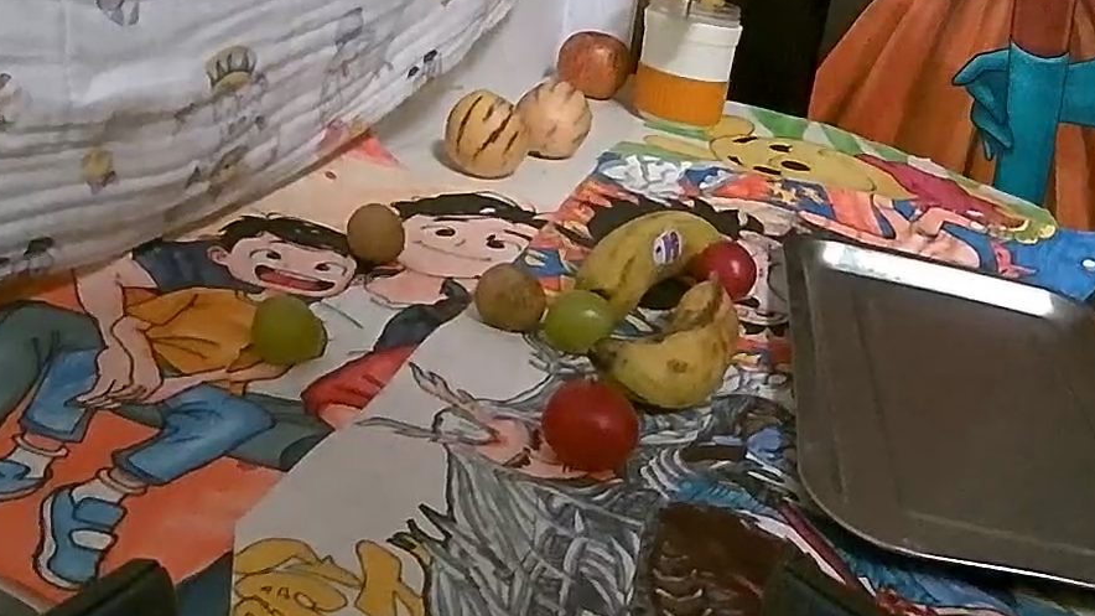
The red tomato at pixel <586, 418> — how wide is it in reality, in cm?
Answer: It measures about 3.2 centimetres.
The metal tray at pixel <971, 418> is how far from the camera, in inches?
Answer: Depth: 14.3 inches.
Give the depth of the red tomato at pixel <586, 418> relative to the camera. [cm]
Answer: The camera is 29.3 centimetres from the red tomato at pixel <586, 418>.
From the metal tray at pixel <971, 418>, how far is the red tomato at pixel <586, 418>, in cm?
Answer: Roughly 19.9 centimetres in a straight line.
